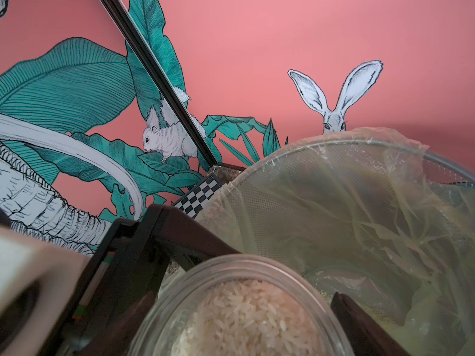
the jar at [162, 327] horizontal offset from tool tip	Left by 3 centimetres.
